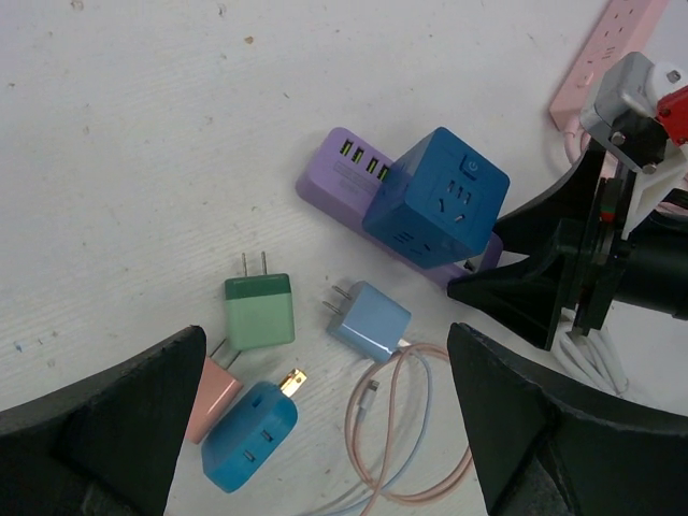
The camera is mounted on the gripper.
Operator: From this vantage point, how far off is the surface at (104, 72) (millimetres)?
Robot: approximately 267 mm
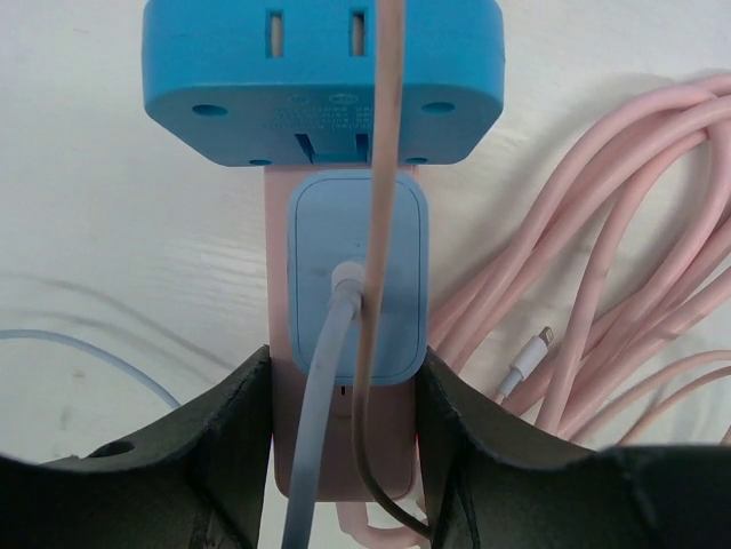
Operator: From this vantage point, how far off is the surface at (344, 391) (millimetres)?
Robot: approximately 121 mm
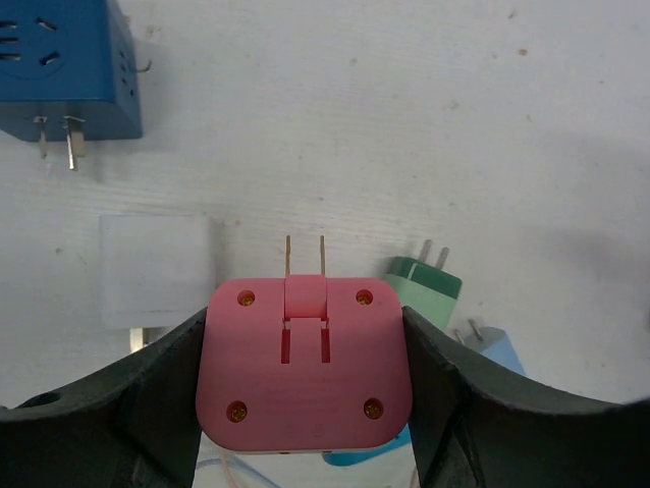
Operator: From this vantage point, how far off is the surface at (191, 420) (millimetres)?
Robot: approximately 111 mm
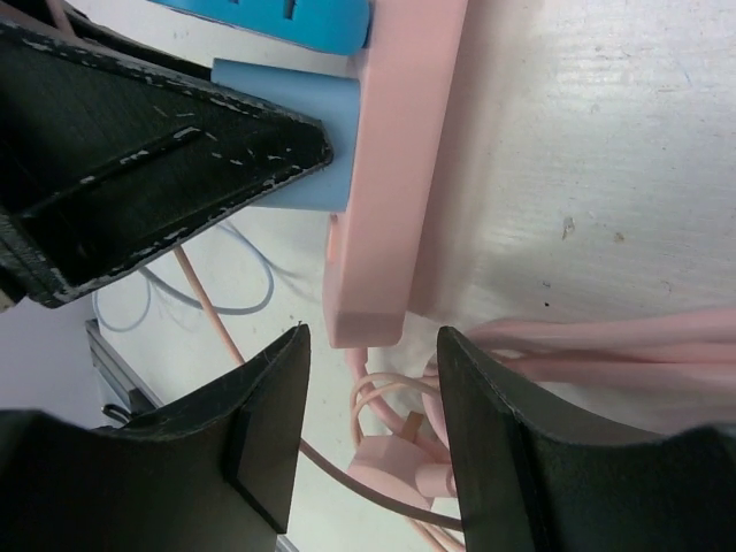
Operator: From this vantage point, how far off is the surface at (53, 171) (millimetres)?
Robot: approximately 112 mm
